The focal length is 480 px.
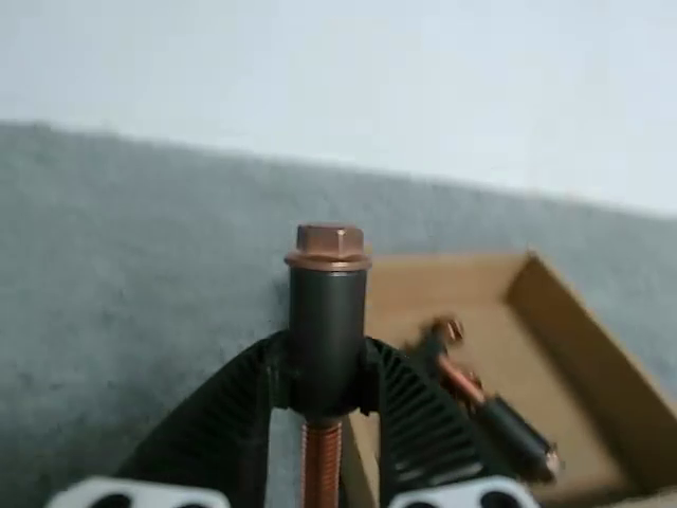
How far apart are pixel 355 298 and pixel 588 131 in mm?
406

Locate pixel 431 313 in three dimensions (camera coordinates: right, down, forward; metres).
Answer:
(0.051, 0.038, 0.303)

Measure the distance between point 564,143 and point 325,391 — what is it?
41.0 centimetres

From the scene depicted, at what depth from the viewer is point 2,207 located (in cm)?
32.6

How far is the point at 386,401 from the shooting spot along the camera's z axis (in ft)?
0.34

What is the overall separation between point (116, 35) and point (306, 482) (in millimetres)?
395

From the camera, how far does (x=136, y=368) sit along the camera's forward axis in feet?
0.79

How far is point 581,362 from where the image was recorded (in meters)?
0.27

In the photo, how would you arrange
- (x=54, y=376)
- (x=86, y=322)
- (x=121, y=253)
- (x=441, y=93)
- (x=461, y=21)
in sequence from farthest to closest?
(x=441, y=93)
(x=461, y=21)
(x=121, y=253)
(x=86, y=322)
(x=54, y=376)

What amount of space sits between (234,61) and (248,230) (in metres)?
0.15

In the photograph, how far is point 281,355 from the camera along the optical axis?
11.7 centimetres

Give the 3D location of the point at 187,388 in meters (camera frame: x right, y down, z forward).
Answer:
(-0.080, 0.066, 0.235)

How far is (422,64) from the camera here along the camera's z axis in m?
0.40

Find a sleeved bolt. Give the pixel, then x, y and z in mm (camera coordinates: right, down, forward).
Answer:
[329,302], at (-5, 11, 112)

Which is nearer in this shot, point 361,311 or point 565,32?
point 361,311

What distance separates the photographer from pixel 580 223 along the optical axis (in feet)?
1.44

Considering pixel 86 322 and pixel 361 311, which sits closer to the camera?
pixel 361 311

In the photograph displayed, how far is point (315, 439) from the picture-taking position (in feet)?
0.39
